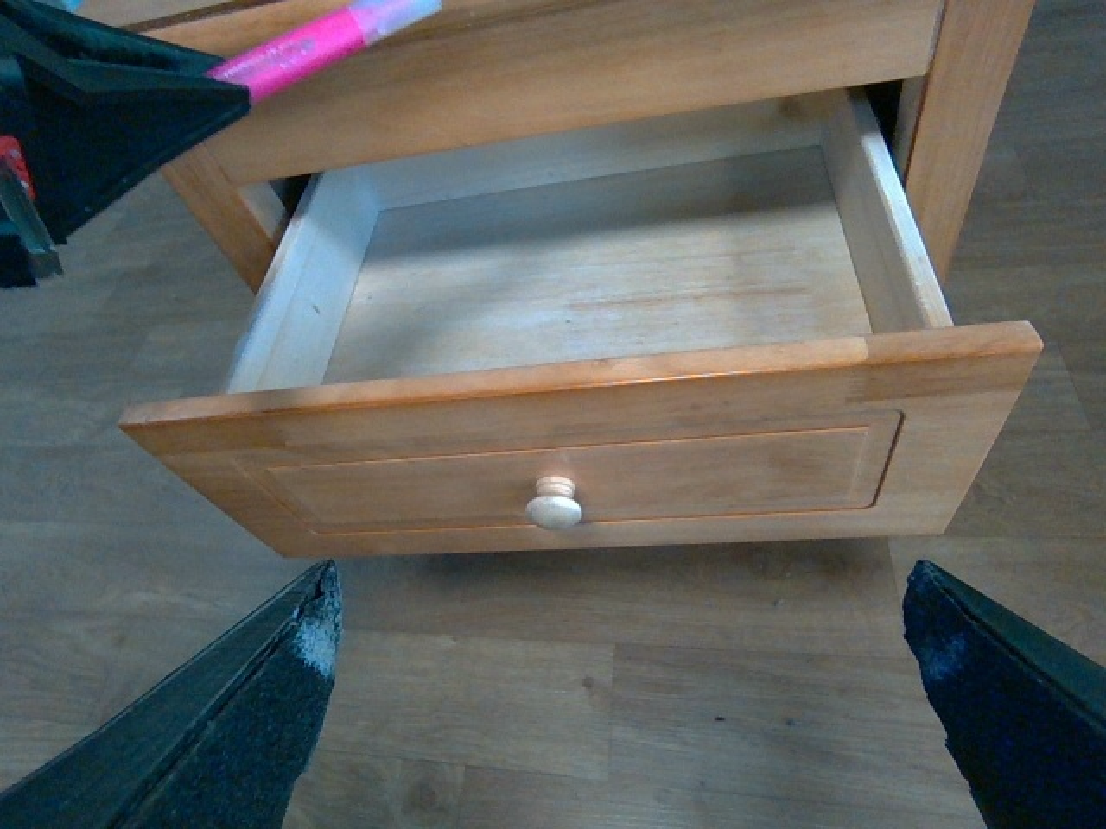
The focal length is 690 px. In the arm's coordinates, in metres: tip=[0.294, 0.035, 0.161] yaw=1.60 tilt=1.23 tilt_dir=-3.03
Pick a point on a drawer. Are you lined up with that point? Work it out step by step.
Drawer: pixel (588, 441)
Going straight down, the gripper lands: below the picture
Error right in the picture: about -0.024 m
Error up in the picture: about 0.131 m
Picture right, in the arm's axes = (cos(yaw), sin(yaw)) = (cos(1.60), sin(1.60)) = (-0.029, 1.000)
Picture up, in the arm's axes = (-sin(yaw), cos(yaw)) = (-1.000, -0.029)
Move = error right * picture right + error up * picture up = -0.024 * (-0.029, 1.000) + 0.131 * (-1.000, -0.029) = (-0.130, -0.028) m
Target = tip + move = (0.294, 0.035) + (-0.130, -0.028) = (0.164, 0.007) m
Distance to move = sqrt((-0.130)^2 + (-0.028)^2) = 0.133 m
Lined up (within 0.02 m)? 0.133 >= 0.02, so no
